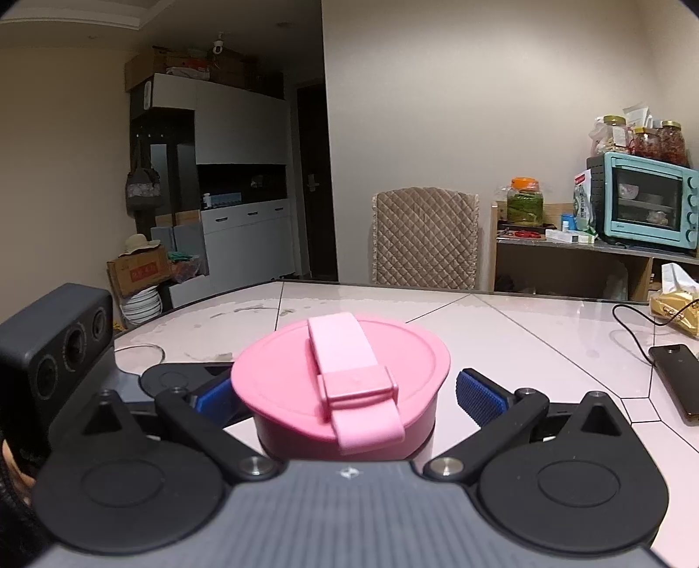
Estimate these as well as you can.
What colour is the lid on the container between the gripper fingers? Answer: Pink
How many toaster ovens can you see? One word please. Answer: One
Say the depth of point 333,333. Answer: About 12.6 centimetres.
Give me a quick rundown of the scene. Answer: A gripper is around a lidded container at a large white table in what looks like a dining area. Behind the table there's a quilted chair and a side unit with jars and a small oven. On the left are tall cabinets with boxes stacked on top and more items piled beside them.
Quick one: depth of the padded chair near 426,238? Answer: About 121.4 centimetres.
Between point 129,109 and point 420,220, which is at greater depth? Answer: Point 129,109.
Tell me which of the pink cap near 341,385 and the table near 524,323 is more distant from the lens. Answer: The table.
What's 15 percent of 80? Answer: 12
